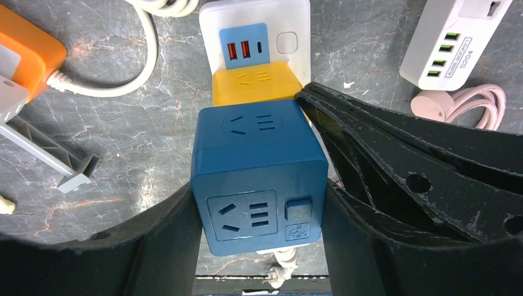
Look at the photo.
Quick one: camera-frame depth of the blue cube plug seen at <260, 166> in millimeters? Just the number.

109

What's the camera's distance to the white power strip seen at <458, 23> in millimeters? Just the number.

207

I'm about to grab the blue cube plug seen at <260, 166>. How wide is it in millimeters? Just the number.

57

